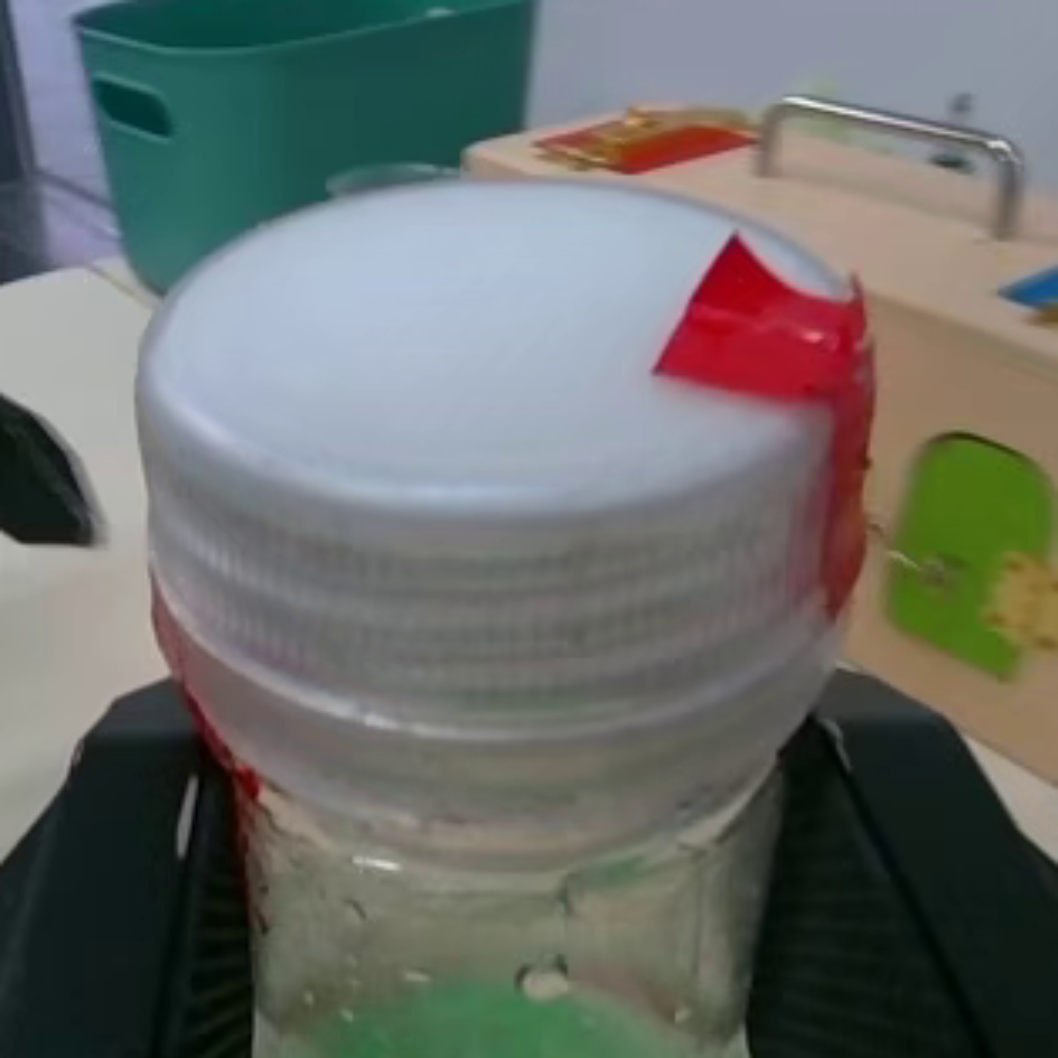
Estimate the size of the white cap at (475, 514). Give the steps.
Physical span ≈ 3.3 cm
Endpoints: (154, 500), (821, 531)
Span in pixels = √((821 − 154)² + (531 − 500)²) = 668 px
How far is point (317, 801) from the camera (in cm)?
6.9
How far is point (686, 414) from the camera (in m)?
0.06
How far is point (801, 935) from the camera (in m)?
0.07
